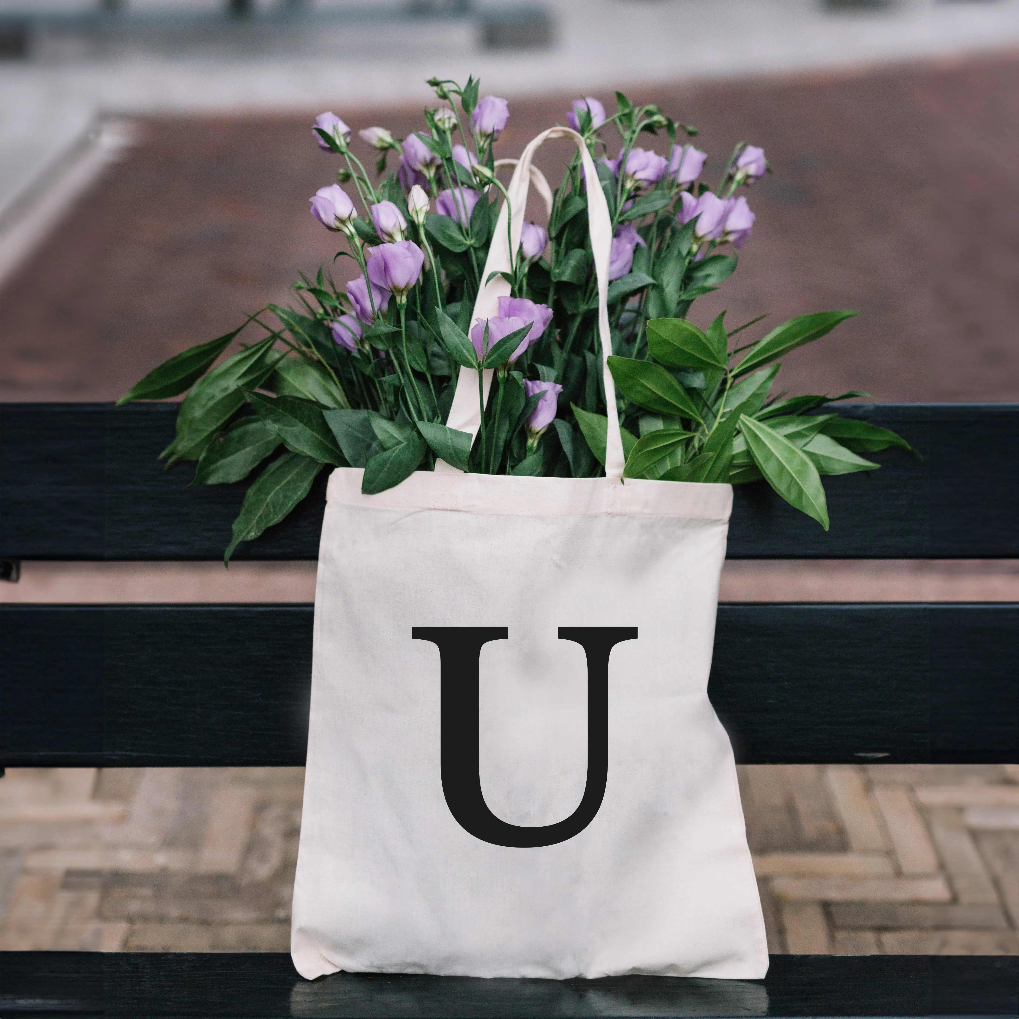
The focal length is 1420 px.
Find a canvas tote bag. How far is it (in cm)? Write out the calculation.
Position in the image: (524, 721)
Opposite edges: (524, 152), (524, 971)
Span in the image = 971 − 152 = 819 px
Actual span ≈ 62.7 cm
Depth = focal length × actual span ÷ span in the image = 1420 × 62.7 ÷ 819 = 108.7 cm
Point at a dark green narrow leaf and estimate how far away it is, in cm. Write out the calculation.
Position in the image: (179, 371)
Opposite edges: (117, 405), (249, 320)
Span in the image = √((249 − 117)² + (405 − 320)²) = 157 px
Actual span ≈ 13.1 cm
Depth = focal length × actual span ÷ span in the image = 1420 × 13.1 ÷ 157 = 118.5 cm
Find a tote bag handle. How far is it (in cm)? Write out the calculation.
Position in the image: (499, 289)
Opposite edges: (453, 470), (560, 127)
Span in the image = √((560 − 453)² + (470 − 127)²) = 359 px
Actual span ≈ 27.4 cm
Depth = focal length × actual span ÷ span in the image = 1420 × 27.4 ÷ 359 = 108.4 cm
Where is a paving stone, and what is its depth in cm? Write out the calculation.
Position in the image: (917, 916)
Opposite edges: (832, 914), (1007, 920)
Span in the image = √((1007 − 832)² + (920 − 914)²) = 175 px
Actual span ≈ 19.6 cm
Depth = focal length × actual span ÷ span in the image = 1420 × 19.6 ÷ 175 = 159.0 cm
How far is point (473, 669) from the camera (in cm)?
108.6
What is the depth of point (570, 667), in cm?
108.9
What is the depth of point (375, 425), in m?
1.088
